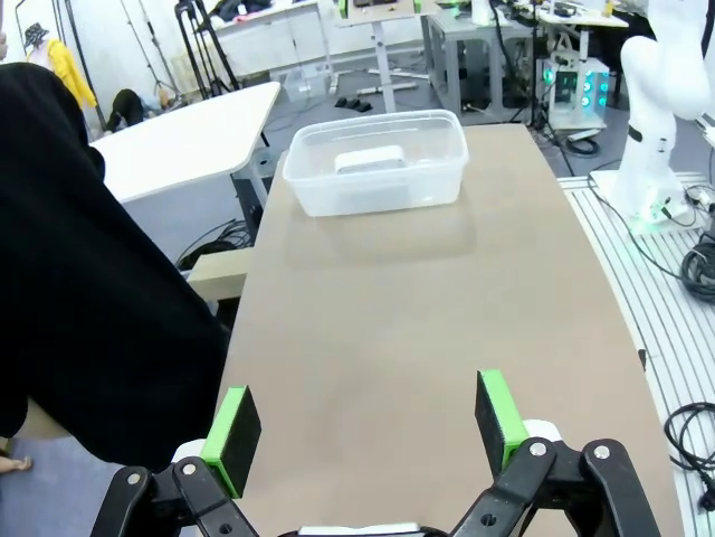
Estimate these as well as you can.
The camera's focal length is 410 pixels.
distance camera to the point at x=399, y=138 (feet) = 3
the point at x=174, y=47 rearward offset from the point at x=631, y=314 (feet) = 9
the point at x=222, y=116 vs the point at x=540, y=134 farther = point at x=540, y=134
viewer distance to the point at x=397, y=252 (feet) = 2
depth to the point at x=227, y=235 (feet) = 7
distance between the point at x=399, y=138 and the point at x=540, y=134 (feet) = 7
